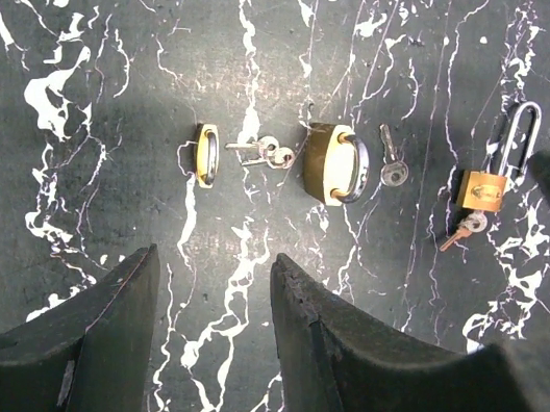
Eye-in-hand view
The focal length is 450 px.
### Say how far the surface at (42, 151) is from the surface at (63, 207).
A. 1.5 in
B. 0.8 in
A.

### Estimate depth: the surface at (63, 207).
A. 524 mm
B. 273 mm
B.

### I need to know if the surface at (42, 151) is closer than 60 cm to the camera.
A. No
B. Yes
B.

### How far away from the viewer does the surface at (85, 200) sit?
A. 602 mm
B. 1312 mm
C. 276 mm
C.

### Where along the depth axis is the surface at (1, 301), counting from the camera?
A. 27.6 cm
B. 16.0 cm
A.

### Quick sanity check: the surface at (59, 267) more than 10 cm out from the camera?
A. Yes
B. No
A.

